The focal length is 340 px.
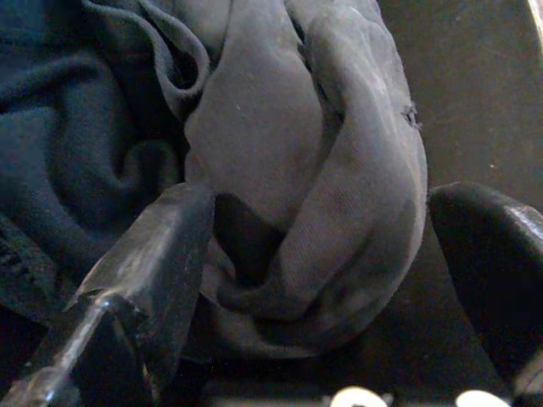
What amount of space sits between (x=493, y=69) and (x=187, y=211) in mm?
184

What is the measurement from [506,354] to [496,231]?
0.02m

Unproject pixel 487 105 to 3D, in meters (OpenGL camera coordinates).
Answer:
(0.110, 0.048, -0.177)

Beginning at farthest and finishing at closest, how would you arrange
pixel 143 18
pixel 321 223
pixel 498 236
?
pixel 143 18 > pixel 321 223 > pixel 498 236

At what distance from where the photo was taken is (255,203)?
0.11m

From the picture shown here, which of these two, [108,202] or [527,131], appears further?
[527,131]

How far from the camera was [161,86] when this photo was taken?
108mm

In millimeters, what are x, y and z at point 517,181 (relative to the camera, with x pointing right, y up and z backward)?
(112, 8, -157)

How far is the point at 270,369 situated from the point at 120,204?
8.1 cm

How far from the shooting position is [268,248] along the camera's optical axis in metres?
0.11

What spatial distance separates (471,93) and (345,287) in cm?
13.7

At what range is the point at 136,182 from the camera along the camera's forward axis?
0.11 meters

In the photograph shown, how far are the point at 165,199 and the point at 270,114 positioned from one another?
4.1cm

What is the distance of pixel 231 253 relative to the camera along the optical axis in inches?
4.35

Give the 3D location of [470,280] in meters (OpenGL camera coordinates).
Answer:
(0.047, -0.020, -0.082)

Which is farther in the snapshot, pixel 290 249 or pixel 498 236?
pixel 290 249

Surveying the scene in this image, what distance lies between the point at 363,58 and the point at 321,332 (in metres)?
0.09

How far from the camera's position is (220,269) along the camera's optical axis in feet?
0.36

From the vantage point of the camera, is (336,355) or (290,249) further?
(336,355)

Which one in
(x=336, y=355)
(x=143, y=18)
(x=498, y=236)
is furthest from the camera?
(x=336, y=355)

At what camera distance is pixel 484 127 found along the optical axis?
6.85 inches

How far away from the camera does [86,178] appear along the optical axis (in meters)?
0.10

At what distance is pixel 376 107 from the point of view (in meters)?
0.09
